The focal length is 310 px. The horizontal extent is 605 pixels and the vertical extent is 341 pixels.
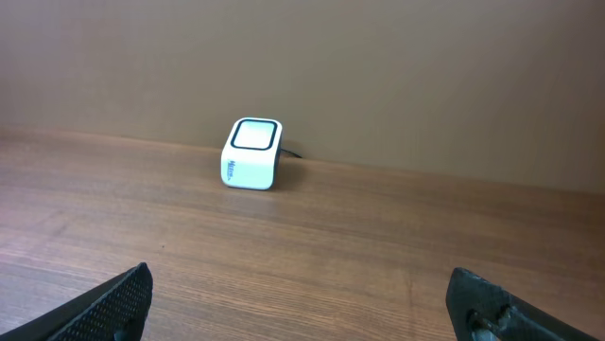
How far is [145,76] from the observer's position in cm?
63.8

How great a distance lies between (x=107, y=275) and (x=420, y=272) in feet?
1.158

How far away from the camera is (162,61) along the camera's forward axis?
2.026 feet

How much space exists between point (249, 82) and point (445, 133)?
0.391m

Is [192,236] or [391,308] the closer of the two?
[391,308]

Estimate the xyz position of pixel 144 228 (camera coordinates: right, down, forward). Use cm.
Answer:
(-20.8, 7.9, 40.8)

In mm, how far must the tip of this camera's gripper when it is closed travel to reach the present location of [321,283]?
260

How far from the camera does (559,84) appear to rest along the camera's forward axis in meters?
0.512

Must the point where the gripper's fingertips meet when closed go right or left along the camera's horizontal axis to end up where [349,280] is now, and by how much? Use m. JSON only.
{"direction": "right", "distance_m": 0.056}

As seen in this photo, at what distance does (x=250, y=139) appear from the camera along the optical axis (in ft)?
1.741

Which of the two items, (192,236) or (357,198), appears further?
(357,198)

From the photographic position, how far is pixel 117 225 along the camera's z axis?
412mm

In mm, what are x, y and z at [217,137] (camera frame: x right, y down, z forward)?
(-178, -69, 669)

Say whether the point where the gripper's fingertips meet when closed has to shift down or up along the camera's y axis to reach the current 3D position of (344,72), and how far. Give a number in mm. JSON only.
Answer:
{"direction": "up", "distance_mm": 213}

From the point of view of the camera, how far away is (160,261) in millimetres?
354

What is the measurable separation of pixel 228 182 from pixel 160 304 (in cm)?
24.5

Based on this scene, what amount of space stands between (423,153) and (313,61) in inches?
10.96

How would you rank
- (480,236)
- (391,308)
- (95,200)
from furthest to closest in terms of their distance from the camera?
1. (95,200)
2. (480,236)
3. (391,308)

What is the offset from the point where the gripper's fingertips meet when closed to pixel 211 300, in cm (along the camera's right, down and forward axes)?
(-8.9, 9.7, 21.3)

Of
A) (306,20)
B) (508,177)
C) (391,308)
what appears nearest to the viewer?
(391,308)

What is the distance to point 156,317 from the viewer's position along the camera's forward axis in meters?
0.287

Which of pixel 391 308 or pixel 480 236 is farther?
pixel 480 236

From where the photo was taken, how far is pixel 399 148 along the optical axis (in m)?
0.607

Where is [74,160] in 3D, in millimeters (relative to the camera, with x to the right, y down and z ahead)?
(-438, -17, 590)

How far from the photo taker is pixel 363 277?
1.145 ft

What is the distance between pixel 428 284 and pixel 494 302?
0.304m

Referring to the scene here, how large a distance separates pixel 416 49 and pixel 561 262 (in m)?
0.380
